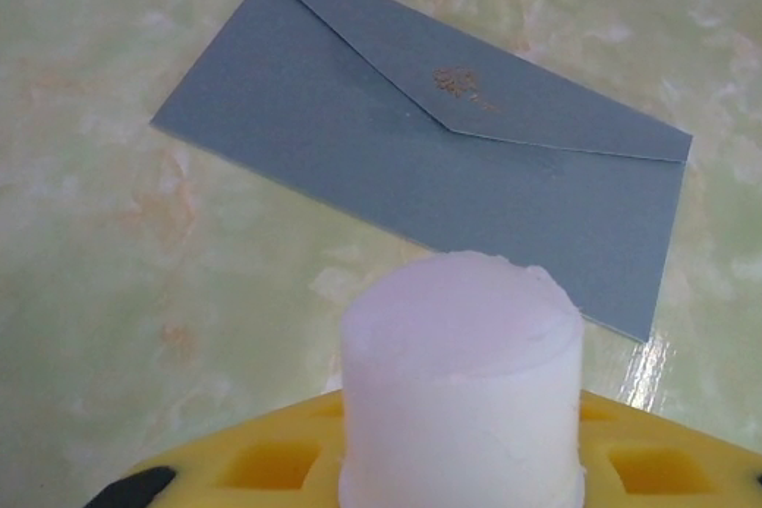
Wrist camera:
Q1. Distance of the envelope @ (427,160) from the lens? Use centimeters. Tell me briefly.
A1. The camera is separated from the envelope @ (427,160) by 24.8 centimeters.

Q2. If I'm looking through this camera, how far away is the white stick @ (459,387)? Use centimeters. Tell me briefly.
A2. From the viewpoint of this photo, the white stick @ (459,387) is 4.9 centimeters away.

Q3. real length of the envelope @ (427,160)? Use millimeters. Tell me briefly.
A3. The length of the envelope @ (427,160) is about 220 millimeters.

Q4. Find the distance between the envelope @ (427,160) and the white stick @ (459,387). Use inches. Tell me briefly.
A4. The distance of the envelope @ (427,160) from the white stick @ (459,387) is about 7.9 inches.

